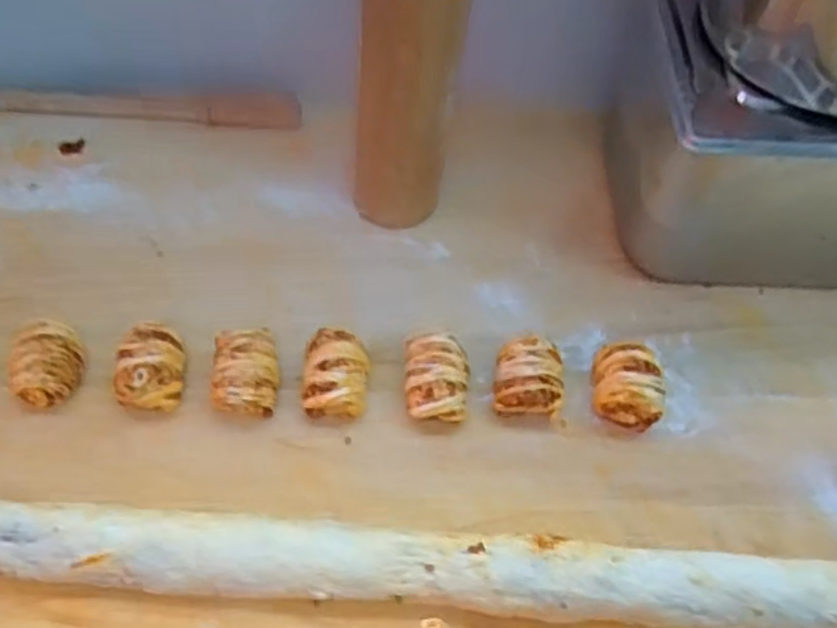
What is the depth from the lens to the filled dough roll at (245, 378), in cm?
64.7
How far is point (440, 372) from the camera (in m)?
0.630
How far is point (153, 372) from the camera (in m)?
0.626
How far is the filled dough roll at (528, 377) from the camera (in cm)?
65.4
